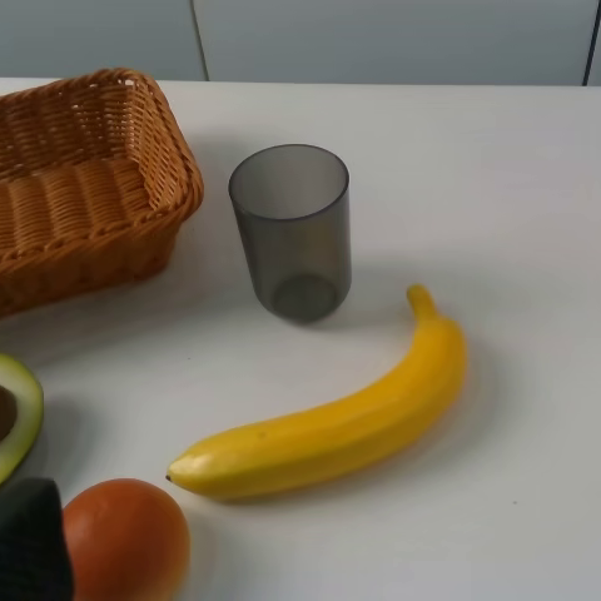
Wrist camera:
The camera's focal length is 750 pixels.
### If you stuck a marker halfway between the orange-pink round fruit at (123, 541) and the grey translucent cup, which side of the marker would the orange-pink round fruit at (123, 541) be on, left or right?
Left

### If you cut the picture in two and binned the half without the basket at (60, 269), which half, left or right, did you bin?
Right

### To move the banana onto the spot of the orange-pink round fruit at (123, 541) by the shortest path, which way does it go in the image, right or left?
Left

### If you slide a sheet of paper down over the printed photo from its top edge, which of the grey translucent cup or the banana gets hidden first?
The grey translucent cup

